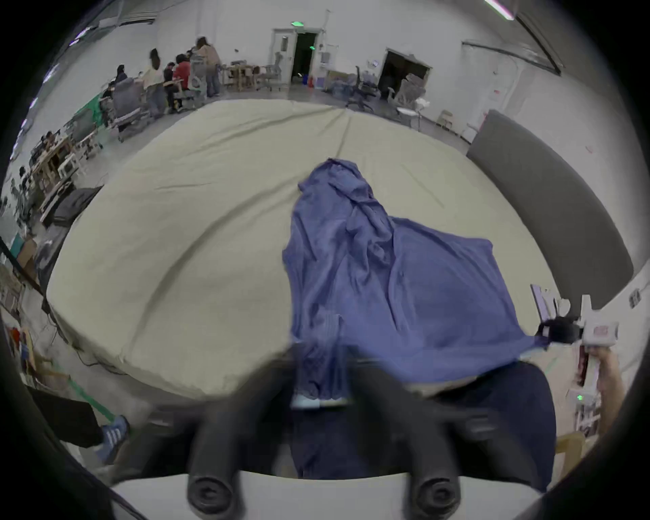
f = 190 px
Q1. Let me know the depth of the point at (179, 262).
(A) 25.8 centimetres (B) 47.7 centimetres
A1. A

Q2. Let me know the depth of the point at (323, 226).
(A) 99.3 centimetres (B) 34.4 centimetres (C) 58.4 centimetres
A2. B

Q3. Let me know the depth of the point at (434, 375).
(A) 4.3 centimetres (B) 7.4 centimetres (C) 12.9 centimetres (D) 22.5 centimetres
A3. D

Q4. Let me know the depth of the point at (472, 364).
(A) 44.1 centimetres (B) 23.2 centimetres (C) 12.2 centimetres (D) 83.8 centimetres
A4. B

Q5. Let me know the depth of the point at (439, 120).
(A) 1292.6 centimetres (B) 504.1 centimetres (C) 314.8 centimetres (D) 807.2 centimetres
A5. B

